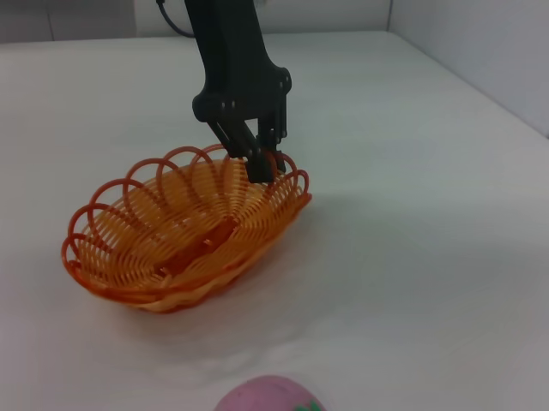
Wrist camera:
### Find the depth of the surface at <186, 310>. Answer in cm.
30.9cm.

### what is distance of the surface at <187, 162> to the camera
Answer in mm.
451mm.

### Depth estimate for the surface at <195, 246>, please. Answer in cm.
34.1cm.

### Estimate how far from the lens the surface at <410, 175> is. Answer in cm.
45.0cm.

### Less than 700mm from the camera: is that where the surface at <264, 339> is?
Yes.

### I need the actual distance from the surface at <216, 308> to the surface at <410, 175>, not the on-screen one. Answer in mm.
223mm.

